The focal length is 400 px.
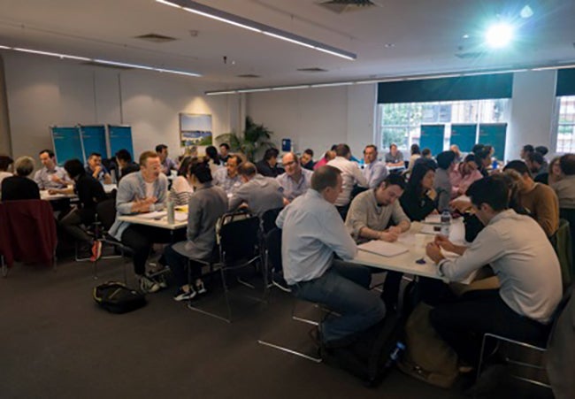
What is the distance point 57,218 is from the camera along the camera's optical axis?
5582mm

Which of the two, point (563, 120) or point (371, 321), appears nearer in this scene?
point (371, 321)

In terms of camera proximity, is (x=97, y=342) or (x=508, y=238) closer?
(x=508, y=238)

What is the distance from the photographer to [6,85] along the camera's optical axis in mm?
8352

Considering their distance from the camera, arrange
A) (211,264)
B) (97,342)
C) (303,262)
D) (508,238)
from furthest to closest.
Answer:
1. (211,264)
2. (97,342)
3. (303,262)
4. (508,238)

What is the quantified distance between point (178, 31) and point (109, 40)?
1544 mm

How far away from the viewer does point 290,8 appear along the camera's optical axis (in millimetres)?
5227

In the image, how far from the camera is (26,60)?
864 cm

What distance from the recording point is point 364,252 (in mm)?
2785

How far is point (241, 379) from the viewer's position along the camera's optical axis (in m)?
2.71

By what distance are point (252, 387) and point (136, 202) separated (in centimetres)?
248

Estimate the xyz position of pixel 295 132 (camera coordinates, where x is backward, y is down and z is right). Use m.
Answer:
(-13.66, -2.27, 0.25)

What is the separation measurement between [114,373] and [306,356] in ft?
4.42

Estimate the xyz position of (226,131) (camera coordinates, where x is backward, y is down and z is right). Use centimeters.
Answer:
(-1402, -236, -213)

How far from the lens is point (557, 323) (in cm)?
214

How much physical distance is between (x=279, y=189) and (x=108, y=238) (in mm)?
1977

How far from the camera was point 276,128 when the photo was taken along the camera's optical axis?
1404 centimetres

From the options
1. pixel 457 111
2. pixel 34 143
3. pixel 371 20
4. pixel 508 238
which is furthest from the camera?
pixel 457 111

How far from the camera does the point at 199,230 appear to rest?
3639 millimetres

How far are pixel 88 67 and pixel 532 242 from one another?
10.4 metres

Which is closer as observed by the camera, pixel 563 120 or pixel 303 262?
pixel 303 262

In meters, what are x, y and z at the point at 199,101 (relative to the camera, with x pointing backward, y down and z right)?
(-12.86, -3.13, -2.80)

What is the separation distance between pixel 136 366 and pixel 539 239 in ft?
8.91
